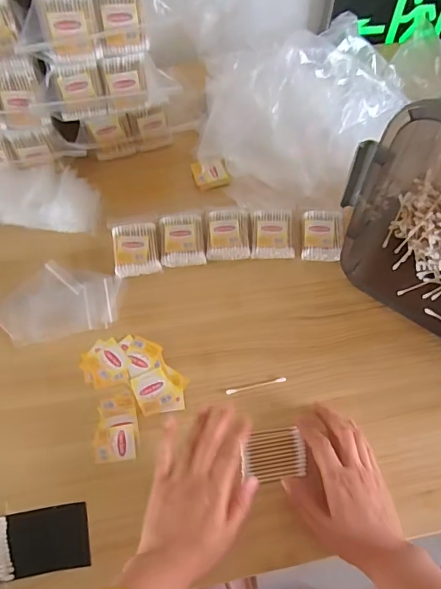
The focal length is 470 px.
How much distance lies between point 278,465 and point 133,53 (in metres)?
0.52

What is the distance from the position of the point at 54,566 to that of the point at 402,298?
0.50m

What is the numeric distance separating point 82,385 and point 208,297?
0.18m

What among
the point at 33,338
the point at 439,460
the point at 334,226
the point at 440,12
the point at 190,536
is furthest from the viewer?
the point at 440,12

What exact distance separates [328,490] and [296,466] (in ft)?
0.18

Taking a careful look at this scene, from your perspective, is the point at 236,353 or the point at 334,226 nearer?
the point at 236,353

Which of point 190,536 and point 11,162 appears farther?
point 11,162

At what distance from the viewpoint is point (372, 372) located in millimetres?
553

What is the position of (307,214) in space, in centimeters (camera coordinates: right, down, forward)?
(12.1, -10.7, 64.8)

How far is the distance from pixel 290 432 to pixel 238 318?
0.15 metres

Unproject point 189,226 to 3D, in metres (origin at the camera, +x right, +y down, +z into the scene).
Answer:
(-0.040, -0.088, 0.643)

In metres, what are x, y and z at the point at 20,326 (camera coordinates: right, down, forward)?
(-0.240, 0.041, 0.585)

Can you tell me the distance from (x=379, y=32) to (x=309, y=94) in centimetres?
31.7

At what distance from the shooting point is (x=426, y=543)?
0.50 meters

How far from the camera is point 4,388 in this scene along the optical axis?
20.93 inches

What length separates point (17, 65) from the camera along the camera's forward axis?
605mm

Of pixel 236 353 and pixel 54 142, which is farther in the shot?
pixel 54 142

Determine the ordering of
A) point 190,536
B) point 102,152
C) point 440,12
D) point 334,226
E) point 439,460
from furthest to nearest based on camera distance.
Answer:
point 440,12
point 102,152
point 334,226
point 439,460
point 190,536

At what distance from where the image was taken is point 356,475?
0.44m

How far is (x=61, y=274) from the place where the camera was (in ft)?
2.04

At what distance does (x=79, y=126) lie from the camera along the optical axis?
67.2 cm

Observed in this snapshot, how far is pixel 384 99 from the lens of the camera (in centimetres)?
70.2

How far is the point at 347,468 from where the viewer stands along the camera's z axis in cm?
44.5
